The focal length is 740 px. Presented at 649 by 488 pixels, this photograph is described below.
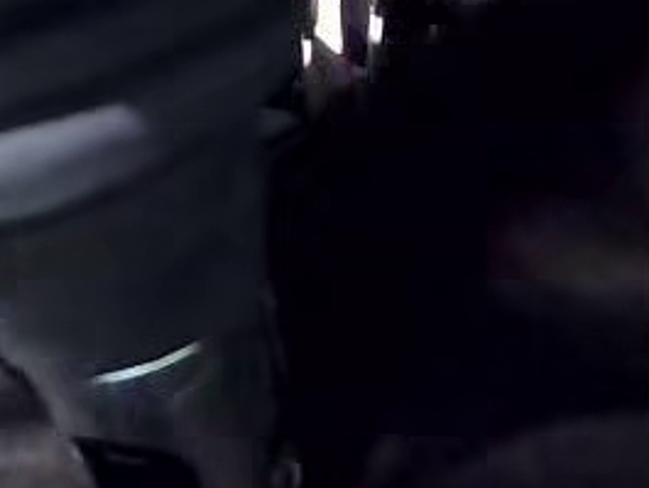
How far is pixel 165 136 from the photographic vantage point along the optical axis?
5.1 cm

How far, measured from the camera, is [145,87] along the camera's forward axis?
1.96 inches

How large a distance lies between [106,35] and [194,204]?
1.5 centimetres

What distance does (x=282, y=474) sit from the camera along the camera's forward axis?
0.278 ft

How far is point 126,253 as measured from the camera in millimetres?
57

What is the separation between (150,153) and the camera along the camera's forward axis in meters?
0.051

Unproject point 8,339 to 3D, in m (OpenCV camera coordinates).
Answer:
(-0.026, 0.008, 0.060)

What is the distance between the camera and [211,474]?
75mm

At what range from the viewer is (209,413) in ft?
0.232

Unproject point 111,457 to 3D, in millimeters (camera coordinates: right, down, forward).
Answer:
(-21, 21, 72)

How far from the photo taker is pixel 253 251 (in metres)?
0.065

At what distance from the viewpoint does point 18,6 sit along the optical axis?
4.3 centimetres

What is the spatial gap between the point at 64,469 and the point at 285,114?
0.056 m

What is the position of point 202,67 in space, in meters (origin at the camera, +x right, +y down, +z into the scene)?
(-0.009, -0.012, 0.051)
